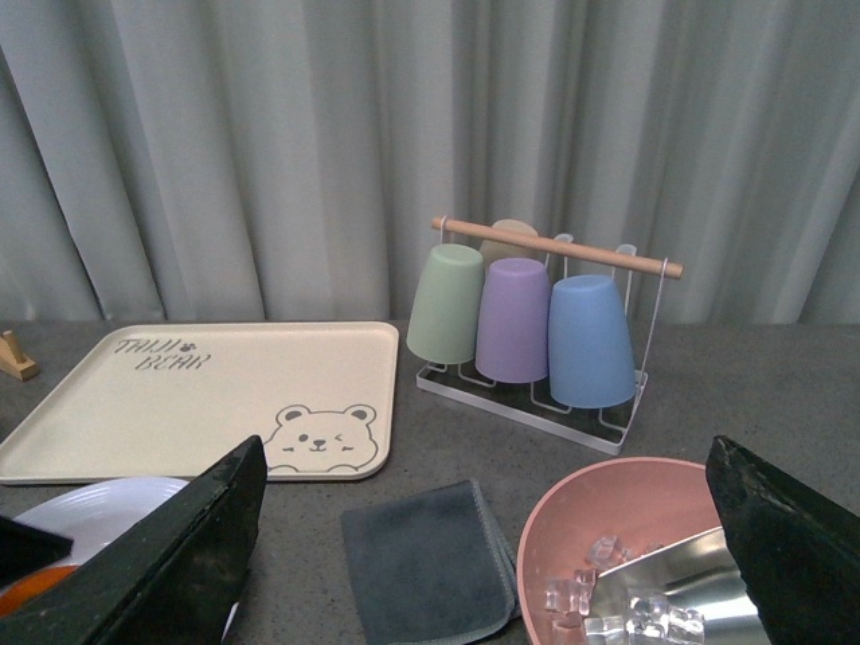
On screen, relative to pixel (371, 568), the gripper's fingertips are higher.
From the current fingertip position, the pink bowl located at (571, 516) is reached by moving 90 millimeters right, 231 millimeters down and 182 millimeters forward.
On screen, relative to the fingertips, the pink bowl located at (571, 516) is lower.
